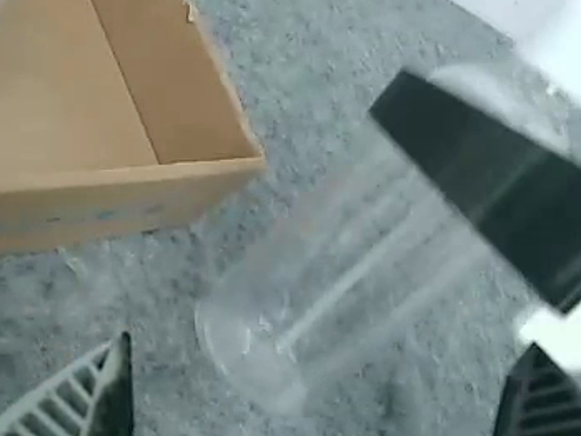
In terms of distance to the camera, between the point at <501, 322> and the point at <74, 12> the larger belongs to the point at <501, 322>.
The distance between the lens and the point at <350, 388> is 31cm.
The camera is separated from the point at <412, 420> by 33cm.
The camera sees the point at <200, 69> at a depth of 32cm.
Looking through the camera, the point at <576, 406> is about 11cm away.
The direct distance between the point at <576, 406> and the point at <200, 69> works out to 24cm.
